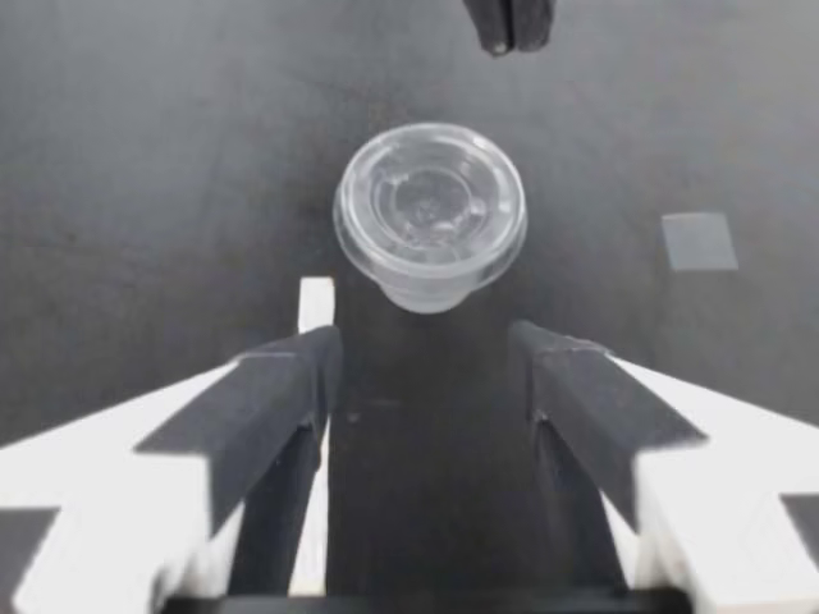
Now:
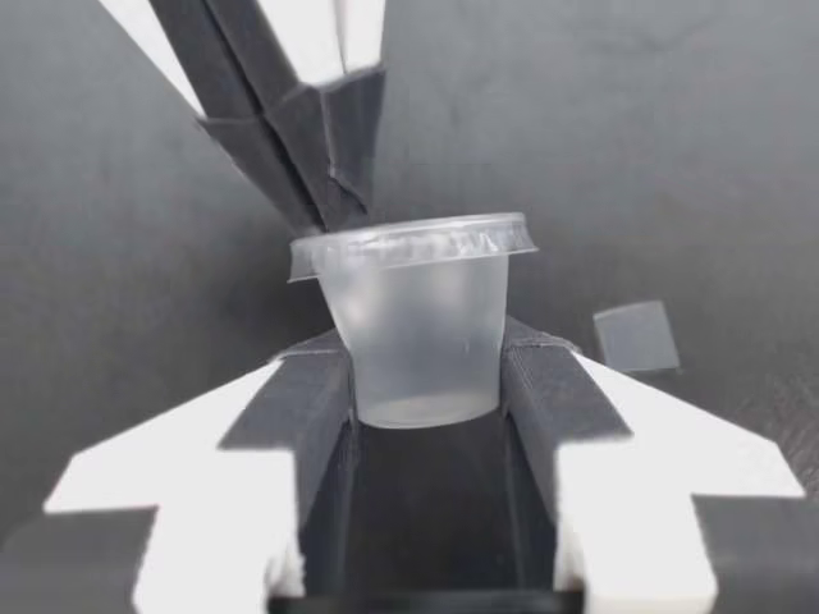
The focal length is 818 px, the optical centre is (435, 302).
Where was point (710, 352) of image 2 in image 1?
[766, 262]
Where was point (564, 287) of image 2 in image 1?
[637, 190]
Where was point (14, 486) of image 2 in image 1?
[98, 289]
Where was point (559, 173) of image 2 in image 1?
[639, 97]
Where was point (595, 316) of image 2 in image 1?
[663, 217]
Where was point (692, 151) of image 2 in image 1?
[760, 97]
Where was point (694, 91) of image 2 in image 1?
[764, 49]
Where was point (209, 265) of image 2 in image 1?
[308, 126]
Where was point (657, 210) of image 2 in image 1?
[725, 139]
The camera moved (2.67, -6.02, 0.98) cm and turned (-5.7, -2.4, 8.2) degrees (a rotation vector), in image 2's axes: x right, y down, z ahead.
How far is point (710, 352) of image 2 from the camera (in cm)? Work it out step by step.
In image 1: (766, 262)
Lens distortion: small
Corrected for the turn = (766, 262) rotated by (5.7, 2.4, -8.2) degrees = (796, 128)
Shift in y = 128 - 352 = -224 px
Pixels from centre = 128 - 302 = -174 px
Depth = (focal length * move down - pixels from centre * move ahead) / shift = (818 * (-6.02) - (-174) * 0.98) / (-224) = (-4924.36 - (-170.52)) / (-224) = -4753.84 / (-224) = 21.2 cm
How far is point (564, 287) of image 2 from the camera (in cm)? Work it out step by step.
In image 1: (637, 190)
Lens distortion: small
Corrected for the turn = (637, 190) rotated by (5.7, 2.4, -8.2) degrees = (654, 73)
Shift in y = 73 - 287 = -214 px
Pixels from centre = 73 - 302 = -229 px
Depth = (focal length * move down - pixels from centre * move ahead) / shift = (818 * (-6.02) - (-229) * 0.98) / (-214) = (-4924.36 - (-224.42)) / (-214) = -4699.94 / (-214) = 22.0 cm
